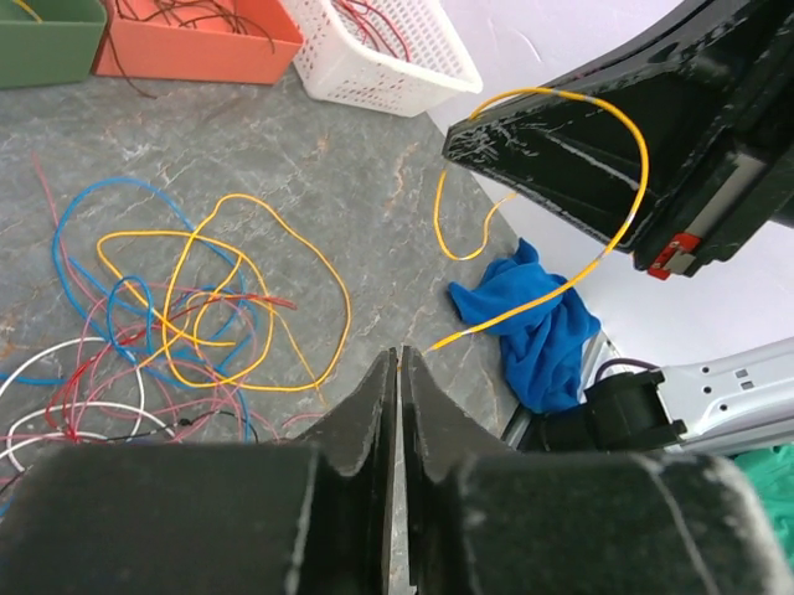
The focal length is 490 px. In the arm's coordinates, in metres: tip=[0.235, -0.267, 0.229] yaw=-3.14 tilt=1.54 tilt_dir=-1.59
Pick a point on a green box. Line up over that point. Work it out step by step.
Green box: pixel (51, 52)
Going straight down, the gripper lands at: (175, 507)
Gap right in the picture ≈ -0.172 m
Gap up in the picture ≈ 0.256 m
Picture right, in the arm's axes = (cos(yaw), sin(yaw)) = (cos(-3.14), sin(-3.14)) = (-1.000, -0.002)
Picture up, in the arm's axes = (-sin(yaw), cos(yaw)) = (0.002, -1.000)
Move = gap right · picture right + gap up · picture up = -0.172 · (-1.000, -0.002) + 0.256 · (0.002, -1.000) = (0.173, -0.256) m
Goal = tip + move = (0.235, -0.267) + (0.173, -0.256) = (0.408, -0.523) m
Distance to move = √(0.173² + (-0.256)²) = 0.309 m
Lined up to begin with (within 0.02 m)? 0.309 ≥ 0.02, so no
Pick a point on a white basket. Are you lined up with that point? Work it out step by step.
White basket: pixel (343, 71)
Going straight down, the gripper lands at: (175, 507)
Gap right in the picture ≈ 0.029 m
Gap up in the picture ≈ 0.426 m
Picture right, in the arm's axes = (cos(yaw), sin(yaw)) = (cos(-3.14), sin(-3.14)) = (-1.000, -0.002)
Picture up, in the arm's axes = (-sin(yaw), cos(yaw)) = (0.002, -1.000)
Move = gap right · picture right + gap up · picture up = 0.029 · (-1.000, -0.002) + 0.426 · (0.002, -1.000) = (-0.028, -0.426) m
Goal = tip + move = (0.235, -0.267) + (-0.028, -0.426) = (0.207, -0.693) m
Distance to move = √((-0.028)² + (-0.426)²) = 0.427 m
Lined up (within 0.02 m)? 0.427 ≥ 0.02, so no
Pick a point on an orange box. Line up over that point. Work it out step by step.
Orange box: pixel (155, 48)
Going straight down, the gripper lands at: (175, 507)
Gap right in the picture ≈ -0.123 m
Gap up in the picture ≈ 0.320 m
Picture right, in the arm's axes = (cos(yaw), sin(yaw)) = (cos(-3.14), sin(-3.14)) = (-1.000, -0.002)
Picture up, in the arm's axes = (-sin(yaw), cos(yaw)) = (0.002, -1.000)
Move = gap right · picture right + gap up · picture up = -0.123 · (-1.000, -0.002) + 0.320 · (0.002, -1.000) = (0.124, -0.320) m
Goal = tip + move = (0.235, -0.267) + (0.124, -0.320) = (0.359, -0.587) m
Distance to move = √(0.124² + (-0.320)²) = 0.343 m
Lined up to begin with (within 0.02 m)? 0.343 ≥ 0.02, so no
